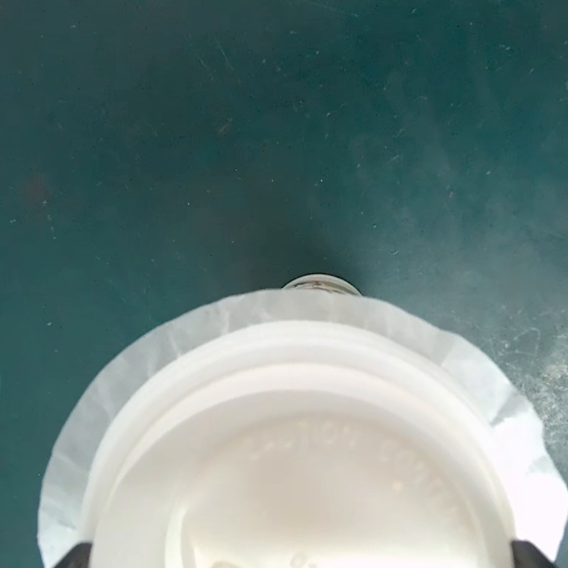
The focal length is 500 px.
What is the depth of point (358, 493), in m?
0.088
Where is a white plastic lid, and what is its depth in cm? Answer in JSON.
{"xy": [300, 507], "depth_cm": 8.9}
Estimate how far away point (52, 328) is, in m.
0.282
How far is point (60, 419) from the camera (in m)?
0.294
